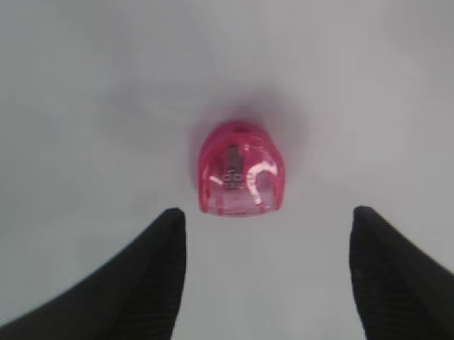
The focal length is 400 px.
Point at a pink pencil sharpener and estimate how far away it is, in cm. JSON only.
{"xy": [240, 164], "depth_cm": 16.3}
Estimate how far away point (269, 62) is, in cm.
16.7
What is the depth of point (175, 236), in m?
0.105
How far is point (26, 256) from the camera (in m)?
0.176
